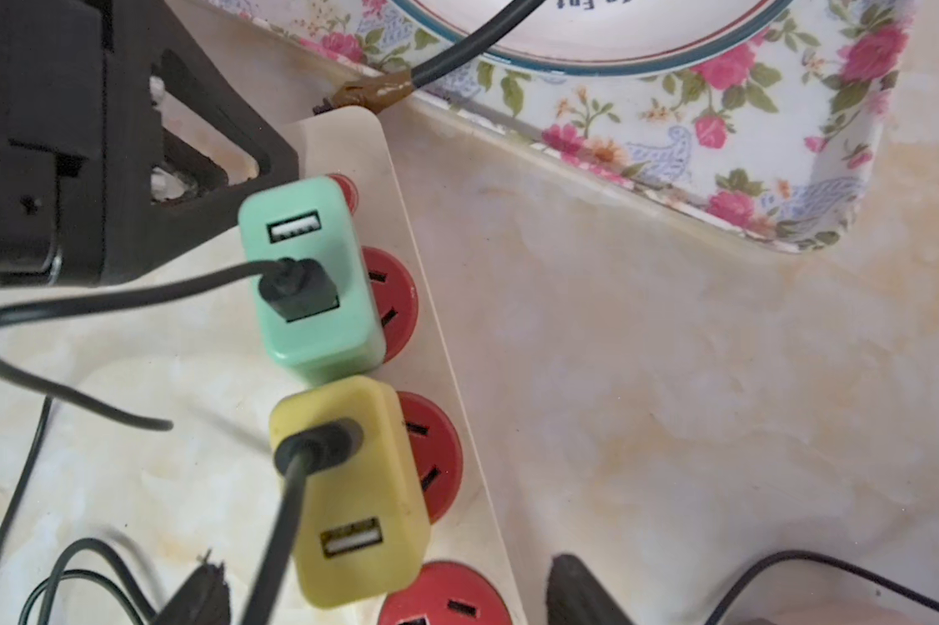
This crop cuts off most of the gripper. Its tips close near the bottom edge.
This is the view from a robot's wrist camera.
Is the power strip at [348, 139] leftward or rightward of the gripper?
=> In the photo, the power strip at [348, 139] is found to the left of the gripper.
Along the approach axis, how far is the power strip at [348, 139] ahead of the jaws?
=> In the gripper's forward direction, the gap from the tips to the power strip at [348, 139] measures 133 millimetres.
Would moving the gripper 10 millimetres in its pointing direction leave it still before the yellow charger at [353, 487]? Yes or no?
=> Yes.
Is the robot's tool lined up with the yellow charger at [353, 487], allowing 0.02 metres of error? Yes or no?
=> Yes.
